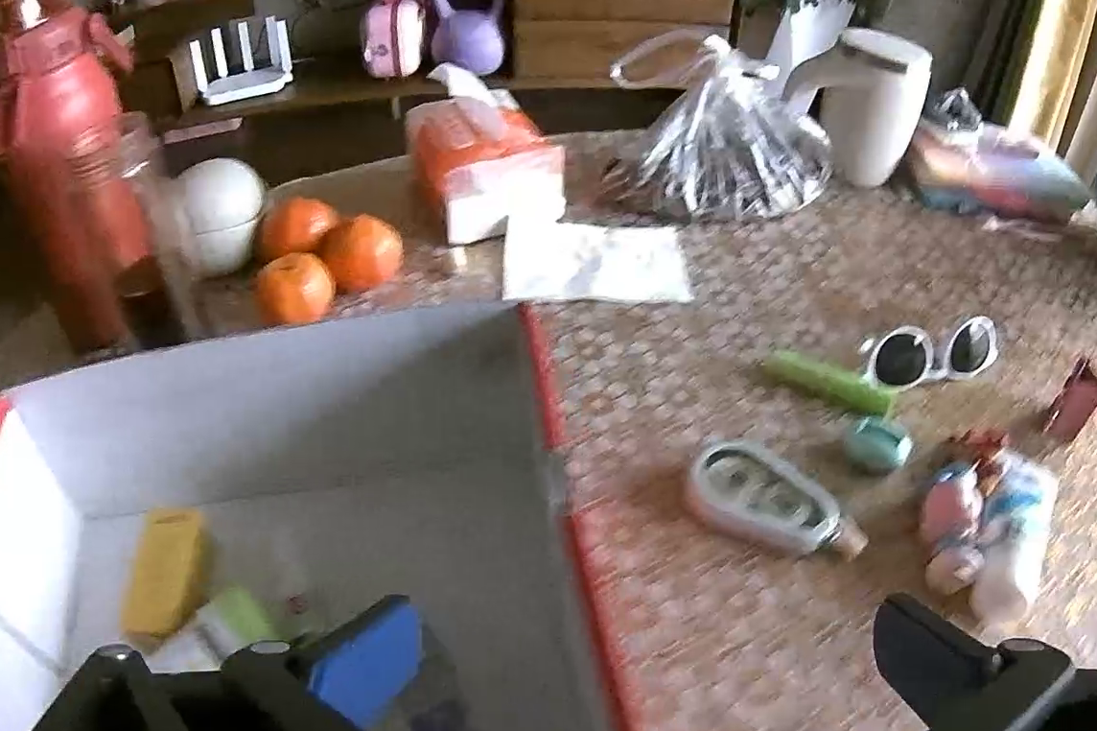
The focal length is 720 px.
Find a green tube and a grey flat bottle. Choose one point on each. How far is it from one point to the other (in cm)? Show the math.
Green tube: at (825, 381), depth: about 42.6 cm
Grey flat bottle: at (766, 498), depth: about 36.2 cm
Offset in the image plane: about 7.9 cm
Depth offset = 42.6 - 36.2 = 6.4 cm
Total distance = sqrt(offset in the image plane^2 + depth offset^2) = sqrt(7.9^2 + 6.4^2) = 10.2 cm
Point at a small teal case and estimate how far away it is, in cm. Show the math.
Pixel: (875, 442)
Edge pixels: (843, 431), (908, 461)
Size in the image = sqrt((908 - 843)^2 + (461 - 431)^2) = 72 px
Physical size: about 4.0 cm
Distance from the camera = focal length * physical size / size in the image = 720 * 4.0 / 72 = 40.0 cm
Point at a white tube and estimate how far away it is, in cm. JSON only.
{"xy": [1015, 549], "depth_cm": 32.7}
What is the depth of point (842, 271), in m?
0.528
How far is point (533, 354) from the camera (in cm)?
28.8
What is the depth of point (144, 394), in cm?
27.6
